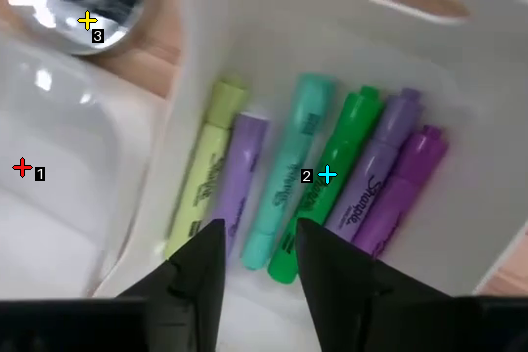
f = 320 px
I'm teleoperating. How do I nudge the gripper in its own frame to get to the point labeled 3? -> Shift 3.8 inches to the left, 3.0 inches up and 4.3 inches forward.
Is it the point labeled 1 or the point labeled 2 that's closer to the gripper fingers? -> Should be the point labeled 2.
